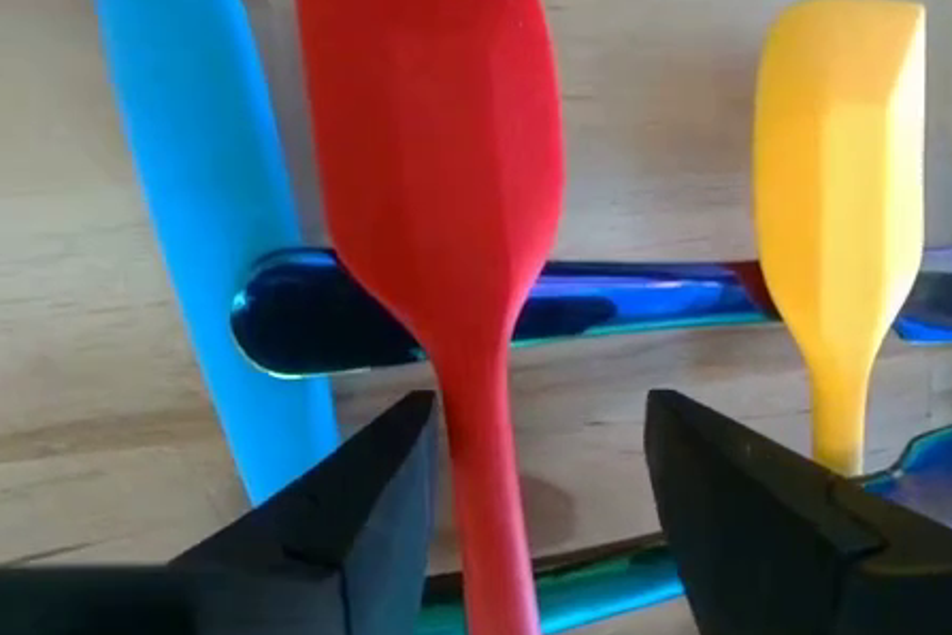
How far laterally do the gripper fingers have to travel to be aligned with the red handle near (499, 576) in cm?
Laterally, the red handle lies away from the gripper tips by 0.8 centimeters left.
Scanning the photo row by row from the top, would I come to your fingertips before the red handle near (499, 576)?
Yes.
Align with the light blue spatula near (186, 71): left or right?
To line up with the light blue spatula near (186, 71), the gripper must shift left.
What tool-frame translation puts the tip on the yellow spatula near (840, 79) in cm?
From the current fingertip position, the yellow spatula near (840, 79) is reached by moving 5.3 centimeters right, 4.9 centimeters up and 3.4 centimeters forward.
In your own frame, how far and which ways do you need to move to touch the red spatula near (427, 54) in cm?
The gripper-frame move from the fingertips to the red spatula near (427, 54) is 1.9 centimeters left, 5.3 centimeters up and 1.6 centimeters forward.
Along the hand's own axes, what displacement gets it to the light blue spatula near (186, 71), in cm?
In the gripper frame, the offset from the fingertips to the light blue spatula near (186, 71) is 5.7 centimeters left, 5.1 centimeters up and 1.7 centimeters forward.
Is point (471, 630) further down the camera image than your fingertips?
Yes.
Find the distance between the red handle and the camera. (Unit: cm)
The red handle is at a depth of 11.1 centimeters.
